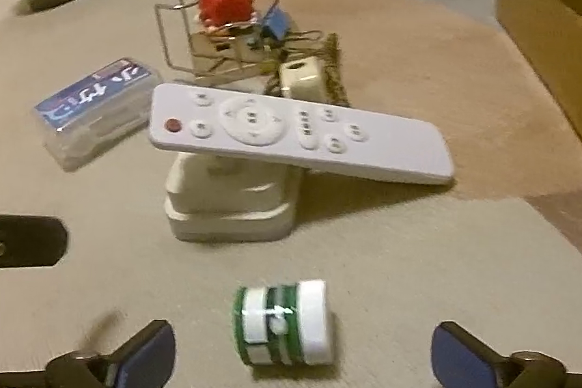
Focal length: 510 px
Prompt: Teleop here, how wide is the green-and-white lidded plastic bottle at (284, 326) so I can set the jaws?
a. 3.5 cm
b. 1.8 cm
Response: a

